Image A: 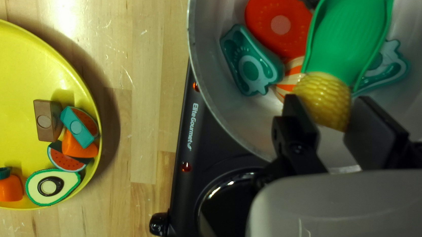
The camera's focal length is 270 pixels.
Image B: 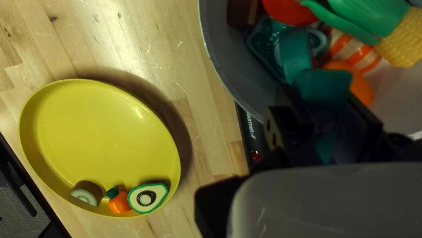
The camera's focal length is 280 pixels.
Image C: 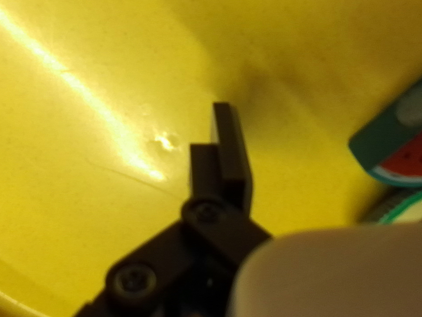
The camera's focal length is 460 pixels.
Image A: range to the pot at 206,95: 6.6 in
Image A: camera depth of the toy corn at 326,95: 6.0 in
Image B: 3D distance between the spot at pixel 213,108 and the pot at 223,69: 7.8 in
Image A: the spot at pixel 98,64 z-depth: 12.8 in
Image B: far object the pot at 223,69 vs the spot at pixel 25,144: the spot at pixel 25,144
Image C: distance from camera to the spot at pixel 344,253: 3.0 in
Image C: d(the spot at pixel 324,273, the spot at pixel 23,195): 5.5 in
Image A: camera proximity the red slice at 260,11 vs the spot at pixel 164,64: the red slice at 260,11
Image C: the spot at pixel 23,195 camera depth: 7.1 in
